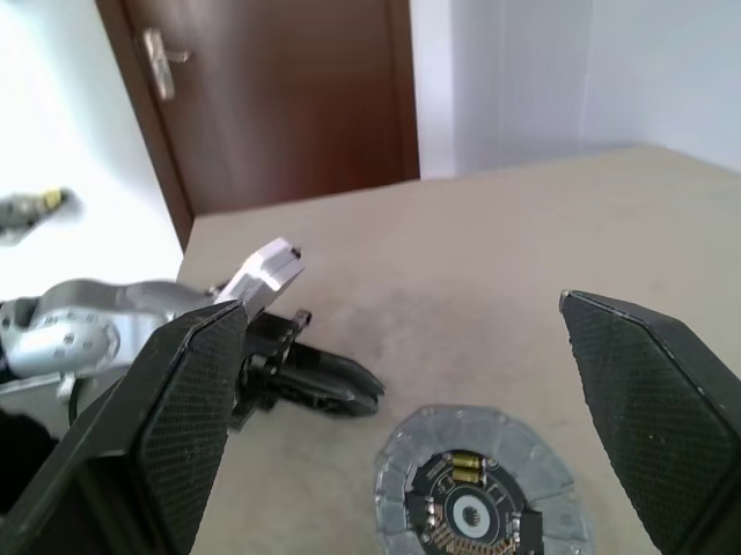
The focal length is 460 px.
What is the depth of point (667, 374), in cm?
6.8
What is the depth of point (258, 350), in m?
0.293
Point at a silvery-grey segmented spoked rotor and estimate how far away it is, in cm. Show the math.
Pixel: (469, 482)
Edge pixels: (376, 480), (572, 480)
Size in pixels = 572 - 376 = 196 px
Physical size: about 8.3 cm
Distance from the camera = focal length * physical size / size in pixels = 460 * 8.3 / 196 = 19.5 cm
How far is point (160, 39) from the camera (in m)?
0.884
